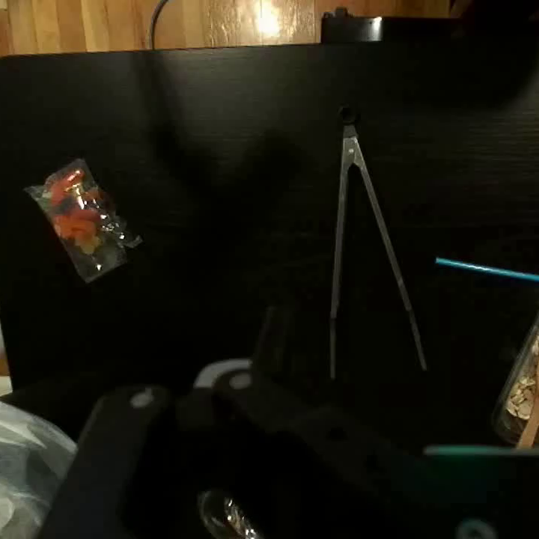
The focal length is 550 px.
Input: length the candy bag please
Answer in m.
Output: Around 0.140 m, longest side.
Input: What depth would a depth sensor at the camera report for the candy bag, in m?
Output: Maybe 0.695 m.
